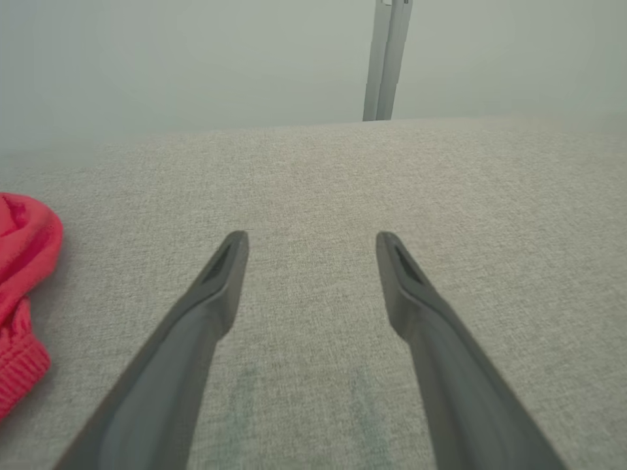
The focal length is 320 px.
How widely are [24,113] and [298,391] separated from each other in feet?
2.198

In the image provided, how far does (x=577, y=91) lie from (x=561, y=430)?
94.1 cm

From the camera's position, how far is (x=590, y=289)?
177 mm

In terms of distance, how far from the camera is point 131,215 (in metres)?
0.208

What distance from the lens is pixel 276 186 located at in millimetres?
237

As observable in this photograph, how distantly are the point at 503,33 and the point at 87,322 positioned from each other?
80.6cm

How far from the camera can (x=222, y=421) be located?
122mm

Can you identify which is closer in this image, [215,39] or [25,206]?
[25,206]

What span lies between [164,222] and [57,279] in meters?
0.064

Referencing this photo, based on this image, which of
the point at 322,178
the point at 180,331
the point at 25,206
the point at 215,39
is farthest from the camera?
the point at 215,39

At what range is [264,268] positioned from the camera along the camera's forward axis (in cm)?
17.7

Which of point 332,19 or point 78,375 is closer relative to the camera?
point 78,375

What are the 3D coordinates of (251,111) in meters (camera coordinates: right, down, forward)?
(-0.119, -0.240, 0.614)

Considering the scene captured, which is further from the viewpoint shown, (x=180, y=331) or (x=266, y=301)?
(x=266, y=301)

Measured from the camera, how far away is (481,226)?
21.1 centimetres

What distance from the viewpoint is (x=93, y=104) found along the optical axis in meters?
0.527

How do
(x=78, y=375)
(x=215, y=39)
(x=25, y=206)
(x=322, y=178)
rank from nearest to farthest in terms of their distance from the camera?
1. (x=78, y=375)
2. (x=25, y=206)
3. (x=322, y=178)
4. (x=215, y=39)

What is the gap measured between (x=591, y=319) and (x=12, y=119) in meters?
0.777

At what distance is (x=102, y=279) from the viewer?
6.56 inches

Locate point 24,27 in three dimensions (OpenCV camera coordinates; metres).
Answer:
(-0.423, -0.305, 0.425)

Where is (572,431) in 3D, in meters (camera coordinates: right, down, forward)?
(0.102, 0.077, 0.126)

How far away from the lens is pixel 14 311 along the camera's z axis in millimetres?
129

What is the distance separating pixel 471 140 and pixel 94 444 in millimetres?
346
